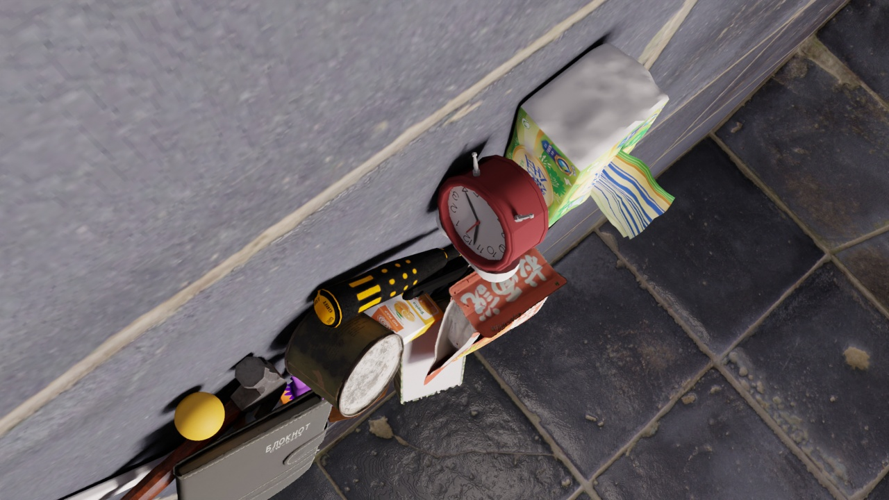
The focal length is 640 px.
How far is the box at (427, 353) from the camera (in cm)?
99.4
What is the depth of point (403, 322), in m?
0.802
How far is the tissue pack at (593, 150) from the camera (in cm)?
59.7
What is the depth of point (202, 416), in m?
0.521
